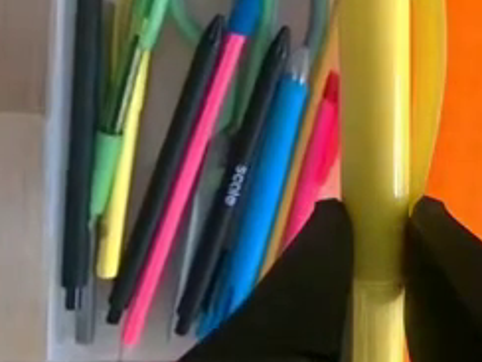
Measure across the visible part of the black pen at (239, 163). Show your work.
Real span: about 14.3 cm
Edge pixels: (184, 333), (284, 29)
Apparent span = sqrt((284 - 184)^2 + (333 - 29)^2) = 320 px
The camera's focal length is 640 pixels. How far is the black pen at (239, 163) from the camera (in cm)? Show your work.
Distance from the camera = focal length * real span / apparent span = 640 * 14.3 / 320 = 28.6 cm
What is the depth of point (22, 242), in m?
0.28
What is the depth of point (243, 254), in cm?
28.6
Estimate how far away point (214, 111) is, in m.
0.28
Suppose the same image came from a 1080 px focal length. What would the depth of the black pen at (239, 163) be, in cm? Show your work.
Distance from the camera = focal length * real span / apparent span = 1080 * 14.3 / 320 = 48.3 cm
